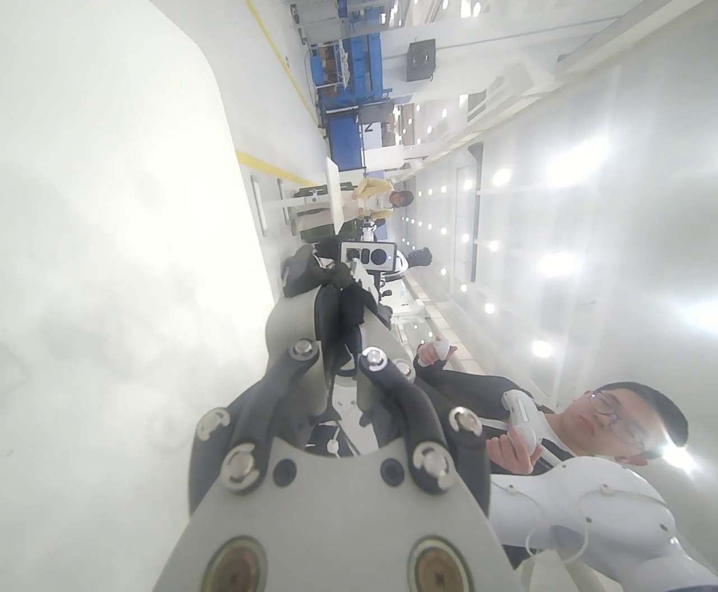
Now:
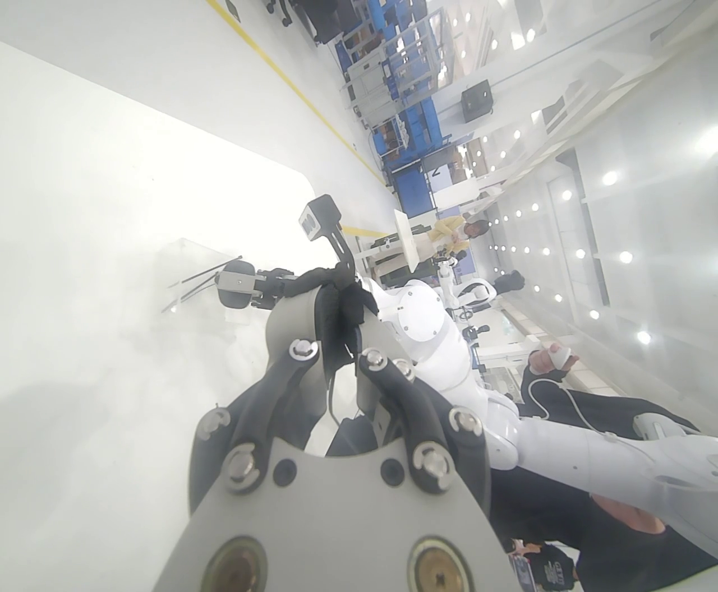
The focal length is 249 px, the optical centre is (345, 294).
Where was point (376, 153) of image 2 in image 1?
[311, 82]
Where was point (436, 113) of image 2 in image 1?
[381, 57]
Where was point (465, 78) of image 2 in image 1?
[414, 28]
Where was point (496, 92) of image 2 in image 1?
[439, 58]
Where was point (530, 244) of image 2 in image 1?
[433, 221]
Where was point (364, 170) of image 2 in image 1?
[293, 98]
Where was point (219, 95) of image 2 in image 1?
out of view
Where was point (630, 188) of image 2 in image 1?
[511, 191]
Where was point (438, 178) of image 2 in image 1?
[371, 135]
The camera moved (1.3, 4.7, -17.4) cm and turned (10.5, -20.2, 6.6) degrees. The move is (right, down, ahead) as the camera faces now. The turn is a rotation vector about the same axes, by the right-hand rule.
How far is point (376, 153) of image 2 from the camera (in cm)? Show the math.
In image 1: (311, 82)
Lens distortion: small
With the camera's turn undone = (311, 82) rotated by (-10.5, 20.2, -6.6) degrees = (380, 151)
Shift in x = 380 − 376 = 4 px, too small to triangulate
Depth by eye ≈ 547.0 cm
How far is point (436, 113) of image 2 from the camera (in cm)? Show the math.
In image 1: (381, 57)
Lens distortion: small
With the camera's turn undone = (381, 57) rotated by (-10.5, 20.2, -6.6) degrees = (441, 108)
Shift in x = 441 − 436 = 5 px, too small to triangulate
Depth by eye ≈ 483.2 cm
